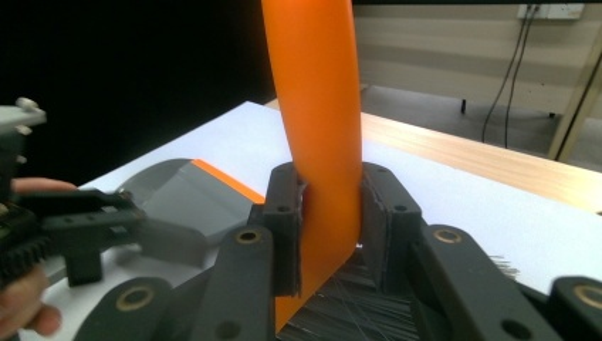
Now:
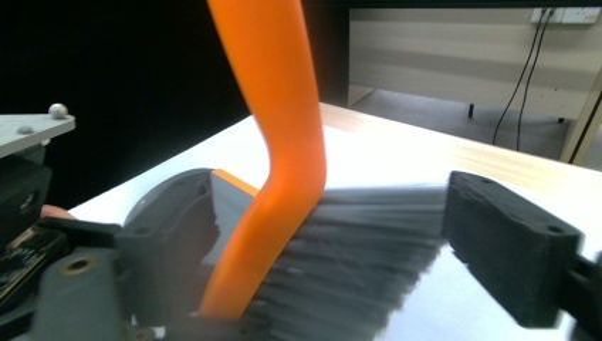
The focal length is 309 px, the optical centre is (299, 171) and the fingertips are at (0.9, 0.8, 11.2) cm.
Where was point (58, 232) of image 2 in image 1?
[28, 210]
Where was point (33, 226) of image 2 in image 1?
[7, 203]
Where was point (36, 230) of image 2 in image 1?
[10, 208]
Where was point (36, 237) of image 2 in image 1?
[10, 214]
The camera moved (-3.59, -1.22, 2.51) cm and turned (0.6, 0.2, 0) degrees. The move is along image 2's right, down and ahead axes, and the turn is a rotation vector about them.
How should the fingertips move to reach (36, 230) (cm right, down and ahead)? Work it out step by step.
In image 1: (10, 208)
Lens distortion: small
Corrected for the turn = (10, 208) rotated by (-0.6, -0.2, 0) degrees = (8, 211)
Parallax in x = 8 - 36 = -28 px
Pixels from centre = 8 - 299 = -291 px
Depth = (focal length · move right - pixels from centre · move ahead) / parallax = (309 · (-3.59) - (-291) · 2.51) / (-28) = (-1109.31 - (-730.41)) / (-28) = -378.9 / (-28) = 13.5 cm
Right of the camera ≈ -11.6 cm
Down from the camera ≈ 2.7 cm
From the fingertips = (right, down, depth) - fingertips = (-11.6, 2.7, 13.5) - (0.9, 0.8, 11.2) = (-12.5, 1.9, 2.3) cm
Would the fingertips close on that exact spot? no
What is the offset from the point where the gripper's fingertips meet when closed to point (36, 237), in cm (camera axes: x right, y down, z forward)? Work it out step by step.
In image 1: (10, 214)
Lens distortion: small
Corrected for the turn = (10, 214) rotated by (-0.6, -0.2, 0) degrees = (8, 217)
Parallax in x = 8 - 36 = -28 px
Pixels from centre = 8 - 299 = -291 px
Depth = (focal length · move right - pixels from centre · move ahead) / parallax = (309 · (-3.59) - (-291) · 2.51) / (-28) = (-1109.31 - (-730.41)) / (-28) = -378.9 / (-28) = 13.5 cm
Right of the camera ≈ -11.6 cm
Down from the camera ≈ 3.0 cm
From the fingertips = (right, down, depth) - fingertips = (-11.6, 3.0, 13.5) - (0.9, 0.8, 11.2) = (-12.5, 2.2, 2.3) cm
Would the fingertips close on that exact spot? no
